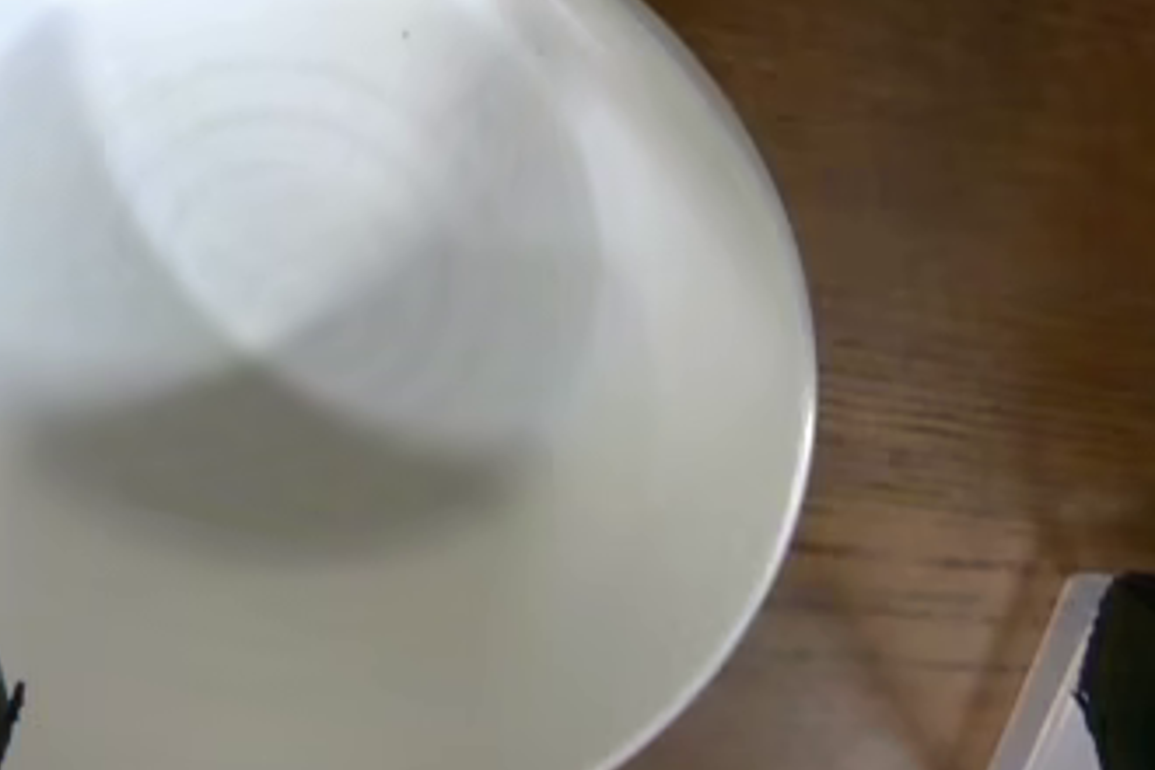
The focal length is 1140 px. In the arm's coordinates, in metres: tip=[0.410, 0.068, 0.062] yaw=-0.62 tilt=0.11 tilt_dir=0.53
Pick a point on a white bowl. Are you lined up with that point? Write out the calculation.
White bowl: at (176, 274)
Where the gripper would land: (531, 313)
Error right in the image ≈ -0.049 m
Error up in the image ≈ 0.005 m
Image right, in the arm's axes = (cos(yaw), sin(yaw)) = (cos(-0.62), sin(-0.62)) = (0.814, -0.581)
Image up, in the arm's axes = (-sin(yaw), cos(yaw)) = (0.581, 0.814)
Move = error right × image right + error up × image up = -0.049 × (0.814, -0.581) + 0.005 × (0.581, 0.814) = (-0.037, 0.033) m
Target = tip + move = (0.410, 0.068) + (-0.037, 0.033) = (0.373, 0.101) m
Length of the move = √((-0.037)² + 0.033²) = 0.050 m
Lined up (within 0.02 m)? 0.050 ≥ 0.02, so no
